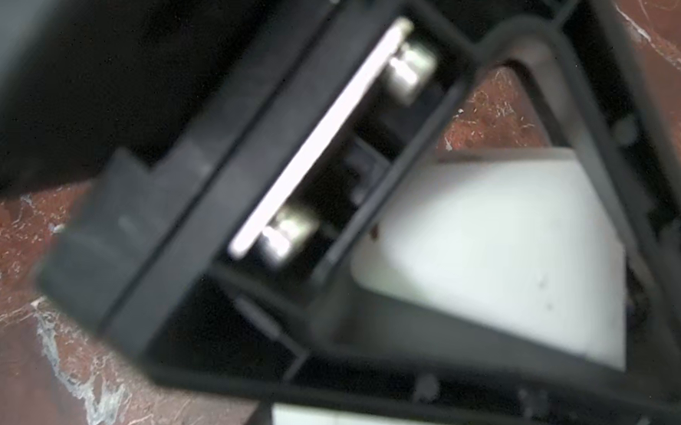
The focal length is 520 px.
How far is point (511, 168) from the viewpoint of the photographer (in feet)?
0.232

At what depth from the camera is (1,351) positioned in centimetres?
28.0

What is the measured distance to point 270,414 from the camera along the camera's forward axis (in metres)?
0.087

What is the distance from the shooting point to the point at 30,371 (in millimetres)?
274

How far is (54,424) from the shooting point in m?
0.264

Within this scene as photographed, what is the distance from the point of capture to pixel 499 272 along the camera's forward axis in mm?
72

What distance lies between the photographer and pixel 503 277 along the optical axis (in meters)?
0.072

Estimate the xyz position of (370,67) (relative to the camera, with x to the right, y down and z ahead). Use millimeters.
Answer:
(3, -14, 51)

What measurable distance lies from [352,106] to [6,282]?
28.6 cm

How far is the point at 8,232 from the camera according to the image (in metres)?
0.300

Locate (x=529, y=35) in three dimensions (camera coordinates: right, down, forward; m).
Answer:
(0.021, -0.018, 0.053)

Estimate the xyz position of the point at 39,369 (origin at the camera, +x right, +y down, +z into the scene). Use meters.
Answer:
(-0.127, 0.060, 0.273)

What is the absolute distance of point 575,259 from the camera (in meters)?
0.070
